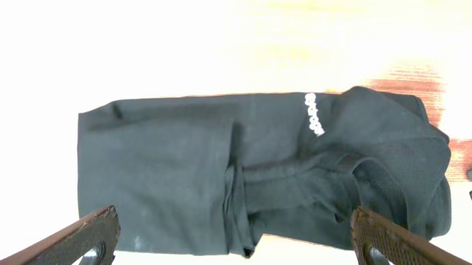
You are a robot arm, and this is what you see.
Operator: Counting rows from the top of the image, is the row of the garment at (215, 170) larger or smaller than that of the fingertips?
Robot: smaller
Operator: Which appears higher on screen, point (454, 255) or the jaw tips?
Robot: the jaw tips
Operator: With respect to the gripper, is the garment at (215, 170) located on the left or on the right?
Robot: left
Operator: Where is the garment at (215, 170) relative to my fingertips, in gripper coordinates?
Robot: 21 millimeters to the left, 70 millimeters down, 133 millimeters forward
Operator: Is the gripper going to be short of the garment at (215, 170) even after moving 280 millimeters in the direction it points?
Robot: no
